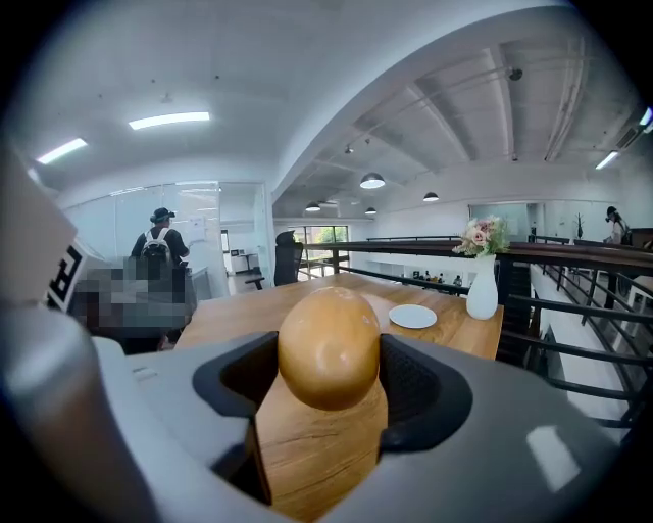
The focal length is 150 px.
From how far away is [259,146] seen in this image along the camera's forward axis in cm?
275.5

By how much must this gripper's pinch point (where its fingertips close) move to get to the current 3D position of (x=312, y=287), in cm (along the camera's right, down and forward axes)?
(-8.3, 11.1, 78.1)

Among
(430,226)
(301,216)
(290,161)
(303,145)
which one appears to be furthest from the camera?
(301,216)

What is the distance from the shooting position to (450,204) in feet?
14.512

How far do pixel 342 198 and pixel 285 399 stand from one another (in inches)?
279.67

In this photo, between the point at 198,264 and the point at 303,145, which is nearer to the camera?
the point at 303,145

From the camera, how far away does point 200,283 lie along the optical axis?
2322 mm

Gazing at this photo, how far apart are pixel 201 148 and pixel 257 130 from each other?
1.223 meters

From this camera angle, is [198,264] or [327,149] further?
[327,149]

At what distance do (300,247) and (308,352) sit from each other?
1.626 meters

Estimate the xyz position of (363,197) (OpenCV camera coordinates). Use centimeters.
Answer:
(170.3, -295.7, 695.3)

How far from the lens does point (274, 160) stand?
294.8 cm

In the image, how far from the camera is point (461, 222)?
4.206m

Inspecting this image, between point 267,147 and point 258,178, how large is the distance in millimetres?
771

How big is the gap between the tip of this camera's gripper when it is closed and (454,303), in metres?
0.634

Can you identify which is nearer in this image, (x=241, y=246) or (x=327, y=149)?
(x=327, y=149)

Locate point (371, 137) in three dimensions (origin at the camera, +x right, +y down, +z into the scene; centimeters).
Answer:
(103.8, -289.6, 301.1)

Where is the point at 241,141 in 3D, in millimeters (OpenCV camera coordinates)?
(-1851, -2518, 2544)

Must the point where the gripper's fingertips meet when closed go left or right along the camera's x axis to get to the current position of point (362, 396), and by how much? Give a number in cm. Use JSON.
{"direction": "right", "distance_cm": 2.7}

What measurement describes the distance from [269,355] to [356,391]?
2.05 inches

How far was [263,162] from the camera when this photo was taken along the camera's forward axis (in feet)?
9.426

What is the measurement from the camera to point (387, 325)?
43.9cm

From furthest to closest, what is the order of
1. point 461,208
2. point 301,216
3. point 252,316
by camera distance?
1. point 301,216
2. point 461,208
3. point 252,316

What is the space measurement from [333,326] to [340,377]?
0.027 metres

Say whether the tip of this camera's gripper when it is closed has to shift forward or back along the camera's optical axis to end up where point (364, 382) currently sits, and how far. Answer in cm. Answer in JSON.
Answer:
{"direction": "back", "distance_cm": 3.7}

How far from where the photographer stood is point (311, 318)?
85 mm

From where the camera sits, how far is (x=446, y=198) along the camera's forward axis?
4.470 meters
